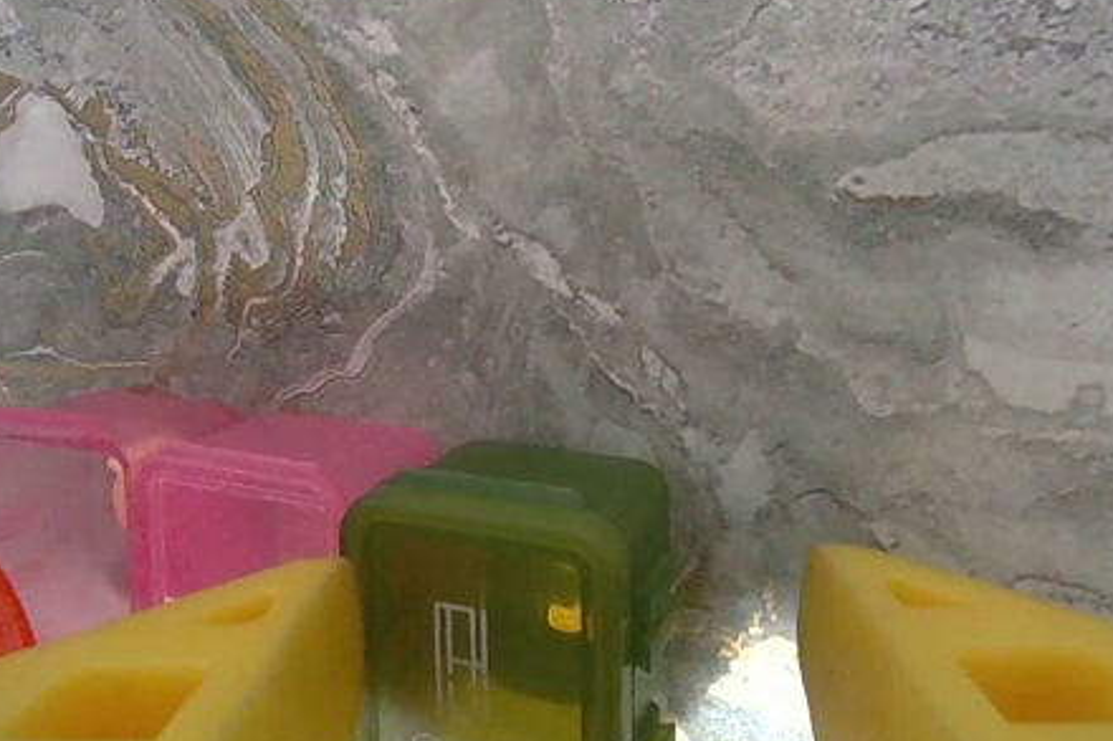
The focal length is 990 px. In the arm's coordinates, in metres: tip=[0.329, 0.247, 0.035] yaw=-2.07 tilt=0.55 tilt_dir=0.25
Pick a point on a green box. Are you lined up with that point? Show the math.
Green box: at (504, 580)
Where the gripper would land: (581, 600)
Error right in the picture ≈ -0.005 m
Error up in the picture ≈ 0.004 m
Picture right, in the arm's axes = (cos(yaw), sin(yaw)) = (cos(-2.07), sin(-2.07)) = (-0.479, -0.878)
Picture up, in the arm's axes = (-sin(yaw), cos(yaw)) = (0.878, -0.479)
Move = error right × picture right + error up × picture up = -0.005 × (-0.479, -0.878) + 0.004 × (0.878, -0.479) = (0.006, 0.002) m
New position = tip + move = (0.329, 0.247) + (0.006, 0.002) = (0.335, 0.249) m
Distance to move = √(0.006² + 0.002²) = 0.006 m
Lined up (within 0.02 m)? 0.006 < 0.02, so yes
